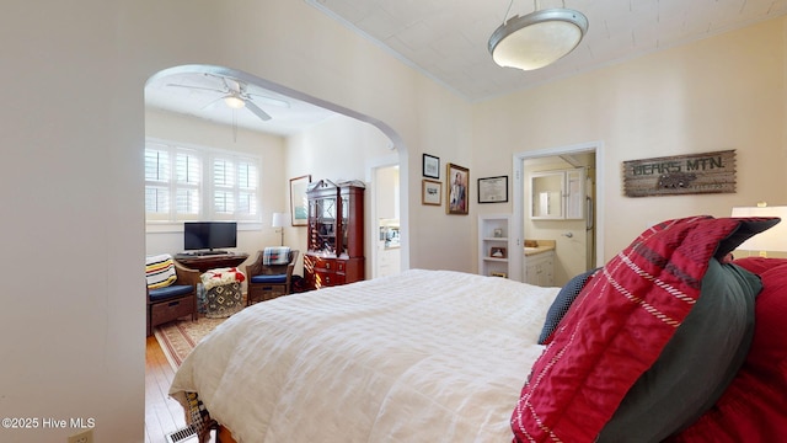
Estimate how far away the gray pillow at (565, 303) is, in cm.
113.9
